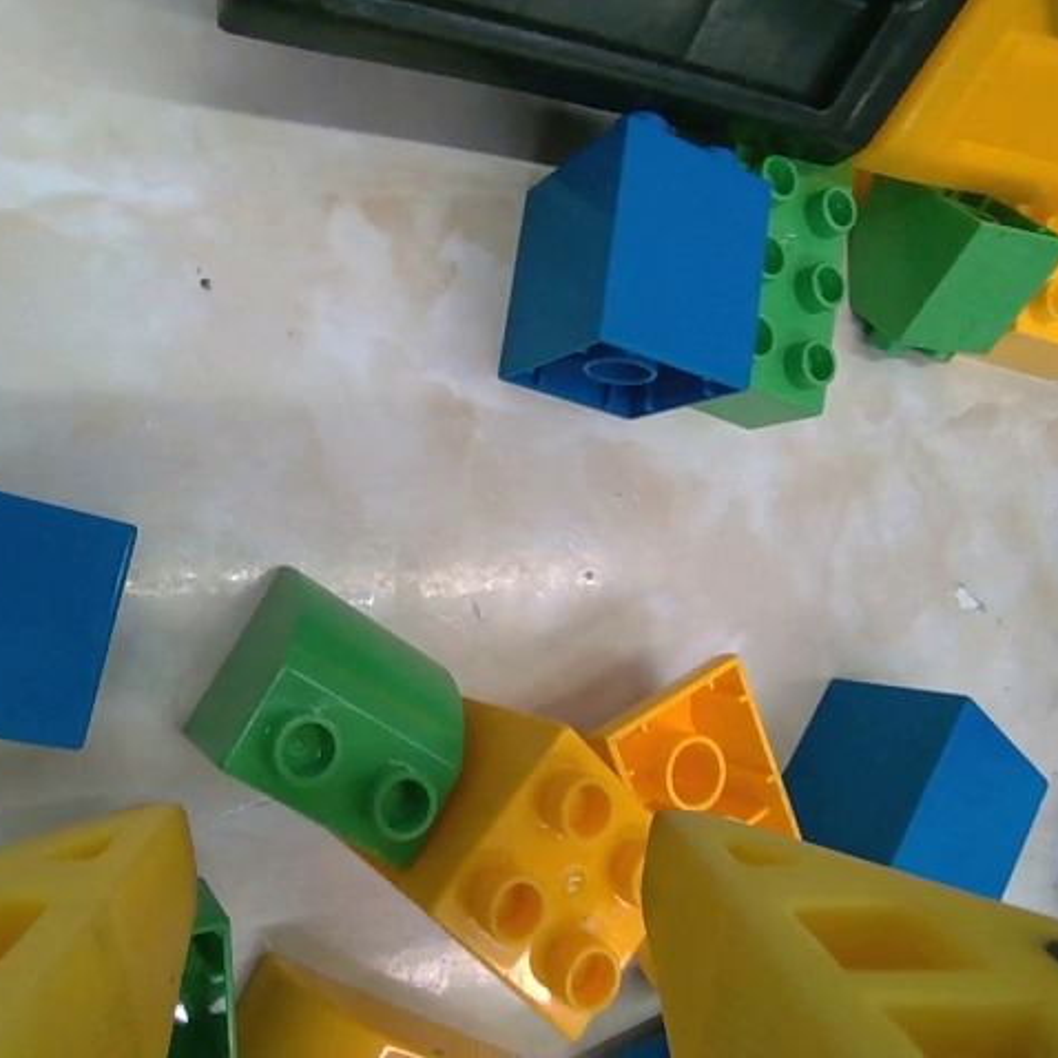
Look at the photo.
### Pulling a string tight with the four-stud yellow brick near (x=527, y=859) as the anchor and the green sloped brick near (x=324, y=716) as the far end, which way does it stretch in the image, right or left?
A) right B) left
B

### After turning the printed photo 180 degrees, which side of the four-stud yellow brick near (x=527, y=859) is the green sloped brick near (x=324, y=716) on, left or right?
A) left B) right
B

